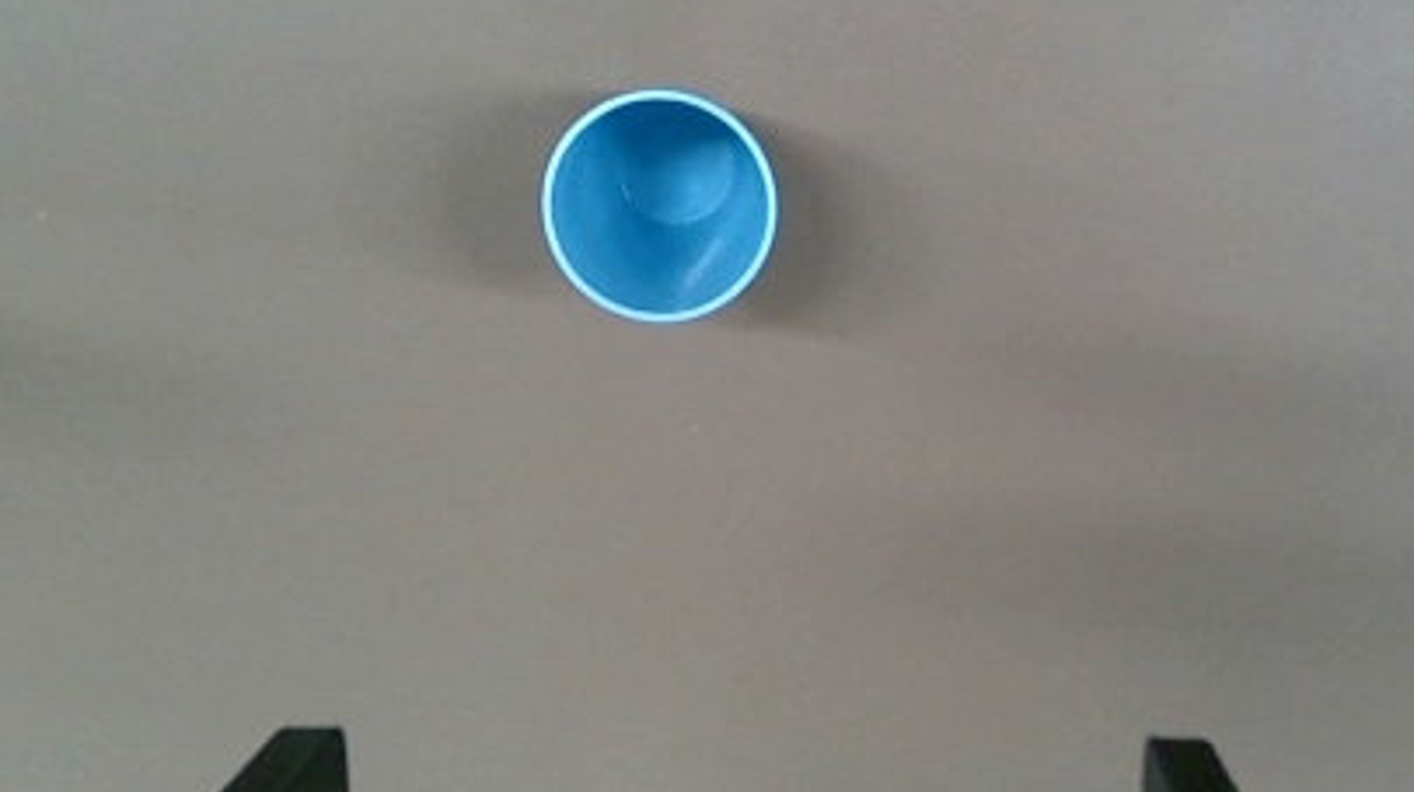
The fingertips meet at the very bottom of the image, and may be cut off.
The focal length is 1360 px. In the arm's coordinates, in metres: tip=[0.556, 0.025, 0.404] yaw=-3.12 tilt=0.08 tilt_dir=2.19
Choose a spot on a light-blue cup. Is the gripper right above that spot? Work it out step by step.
Light-blue cup: at (654, 183)
Going straight down, the gripper lands at: (764, 275)
Gap right in the image ~ -0.044 m
Gap up in the image ~ 0.024 m
Image right, in the arm's axes = (cos(yaw), sin(yaw)) = (cos(-3.12), sin(-3.12)) = (-1.000, -0.022)
Image up, in the arm's axes = (-sin(yaw), cos(yaw)) = (0.022, -1.000)
Move = gap right * image right + gap up * image up = -0.044 * (-1.000, -0.022) + 0.024 * (0.022, -1.000) = (0.045, -0.023) m
New position = tip + move = (0.556, 0.025) + (0.045, -0.023) = (0.601, 0.002) m
Distance to move = sqrt(0.045**2 + (-0.023)**2) = 0.051 m
Lined up (within 0.02 m)? 0.051 >= 0.02, so no
